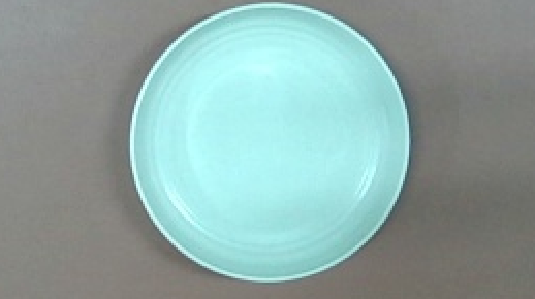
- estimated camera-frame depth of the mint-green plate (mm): 543
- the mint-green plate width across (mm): 182
